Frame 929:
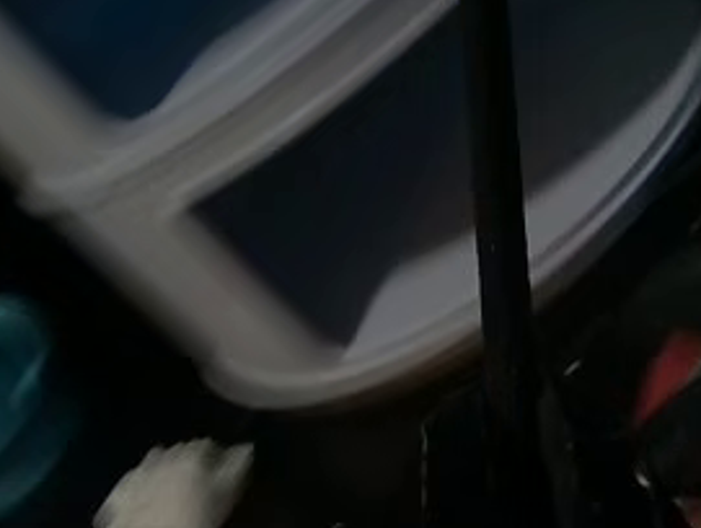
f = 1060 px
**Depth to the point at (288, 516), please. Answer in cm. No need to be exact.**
about 35 cm

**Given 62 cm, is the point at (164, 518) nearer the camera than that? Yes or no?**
yes

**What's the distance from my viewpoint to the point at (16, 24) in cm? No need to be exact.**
about 31 cm

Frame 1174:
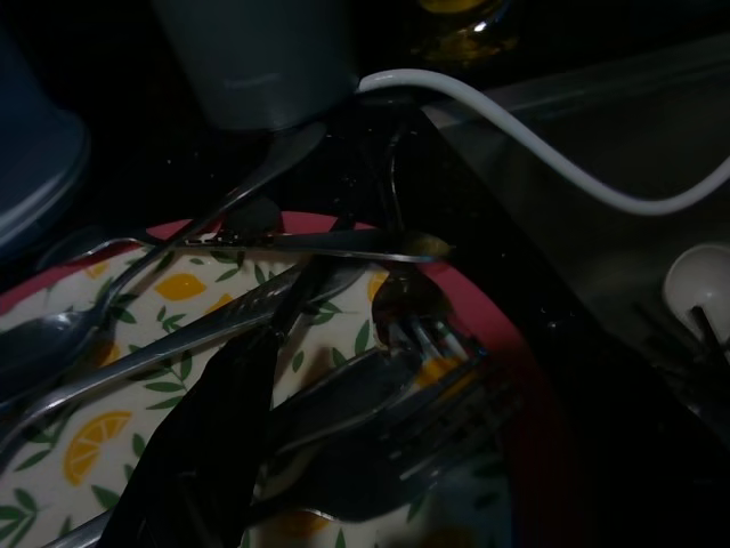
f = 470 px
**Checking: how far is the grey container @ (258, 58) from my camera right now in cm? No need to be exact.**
about 25 cm

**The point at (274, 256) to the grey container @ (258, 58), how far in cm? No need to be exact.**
about 15 cm

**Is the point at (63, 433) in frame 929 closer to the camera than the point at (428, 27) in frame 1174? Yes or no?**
no

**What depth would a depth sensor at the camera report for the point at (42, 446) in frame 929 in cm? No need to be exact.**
about 46 cm

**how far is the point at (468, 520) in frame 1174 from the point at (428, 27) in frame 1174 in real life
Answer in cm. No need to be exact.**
about 32 cm

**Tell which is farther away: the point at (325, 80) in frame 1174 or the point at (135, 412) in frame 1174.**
the point at (325, 80) in frame 1174

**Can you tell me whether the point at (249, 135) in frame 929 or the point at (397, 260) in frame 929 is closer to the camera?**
the point at (249, 135) in frame 929

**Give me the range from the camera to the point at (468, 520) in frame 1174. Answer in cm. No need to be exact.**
about 10 cm

